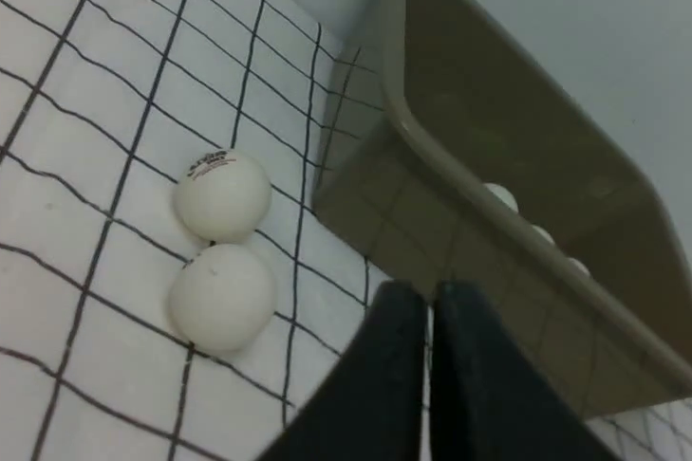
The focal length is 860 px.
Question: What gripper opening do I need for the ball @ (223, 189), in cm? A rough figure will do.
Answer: Roughly 4cm

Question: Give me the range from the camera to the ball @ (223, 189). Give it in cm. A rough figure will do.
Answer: Roughly 37cm

